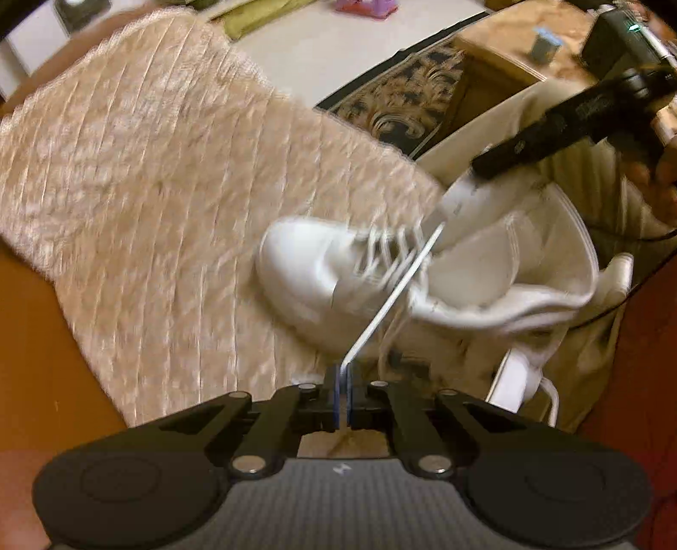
Is it point column 229, row 430 or point column 186, row 467 that's closer to the camera? Answer: point column 186, row 467
Need depth of point column 371, row 70 from the camera. Report lengths in centimeters. Just the number. Answer: 105.8
Range to point column 522, row 226 in centimeters? Just the number. Answer: 16.7
Given point column 134, row 274 and point column 589, row 382, return the one closer to the camera. Answer: point column 589, row 382
What distance separates point column 229, row 163 from point column 589, row 382 in centimeters? Just the number. Answer: 48.5
Where along the depth axis is point column 229, row 163, counting from the camera in centimeters? Just the number. Answer: 40.4
Measure point column 186, row 467 to point column 522, row 226, straight line. Report lengths in centimeters. Just the number. Answer: 19.7
